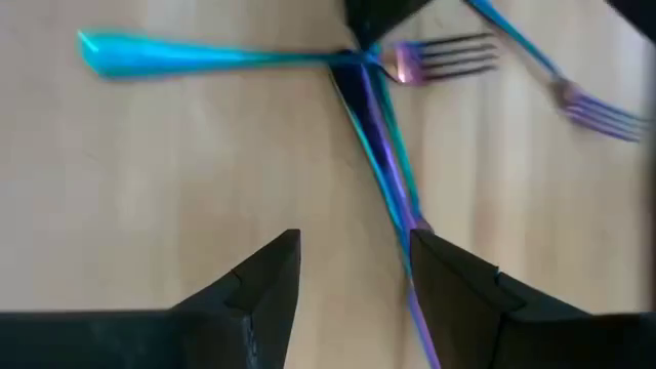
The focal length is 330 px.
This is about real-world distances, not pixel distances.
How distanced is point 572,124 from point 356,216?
7.61 inches

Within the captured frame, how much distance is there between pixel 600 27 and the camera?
262 millimetres

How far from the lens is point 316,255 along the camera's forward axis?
6.72 inches

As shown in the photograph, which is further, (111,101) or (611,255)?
(611,255)

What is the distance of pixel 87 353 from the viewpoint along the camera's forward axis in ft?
0.115

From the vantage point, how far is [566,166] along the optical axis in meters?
0.245

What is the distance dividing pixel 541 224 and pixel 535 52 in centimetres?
12.3

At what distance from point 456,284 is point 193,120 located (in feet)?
0.422

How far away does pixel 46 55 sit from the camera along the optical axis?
0.130m

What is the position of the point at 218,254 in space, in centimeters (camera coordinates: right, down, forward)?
(-5.2, 3.1, 15.3)

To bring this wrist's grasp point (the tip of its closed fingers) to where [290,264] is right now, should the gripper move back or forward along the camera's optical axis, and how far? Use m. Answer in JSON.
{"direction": "back", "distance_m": 0.028}

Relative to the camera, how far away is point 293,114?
16.7cm

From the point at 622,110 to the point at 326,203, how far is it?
0.898ft

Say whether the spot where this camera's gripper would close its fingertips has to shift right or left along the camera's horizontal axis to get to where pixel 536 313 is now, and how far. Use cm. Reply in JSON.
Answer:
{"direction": "right", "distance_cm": 2.5}

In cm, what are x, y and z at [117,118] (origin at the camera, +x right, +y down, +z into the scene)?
(-9.0, -2.9, 13.8)

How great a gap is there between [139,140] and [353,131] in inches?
4.01

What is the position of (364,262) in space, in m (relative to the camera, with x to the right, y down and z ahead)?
(0.018, 0.041, 0.181)

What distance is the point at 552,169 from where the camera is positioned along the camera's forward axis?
240mm

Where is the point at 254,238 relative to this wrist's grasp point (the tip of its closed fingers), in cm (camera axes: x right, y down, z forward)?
(-4.7, 0.5, 5.0)

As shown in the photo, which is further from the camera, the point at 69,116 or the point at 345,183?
the point at 345,183

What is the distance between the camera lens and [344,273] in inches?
6.95

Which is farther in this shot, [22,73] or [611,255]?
[611,255]

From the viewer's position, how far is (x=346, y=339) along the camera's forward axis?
176 mm

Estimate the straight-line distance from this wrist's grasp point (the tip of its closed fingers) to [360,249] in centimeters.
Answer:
7.2

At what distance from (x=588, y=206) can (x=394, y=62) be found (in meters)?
0.196
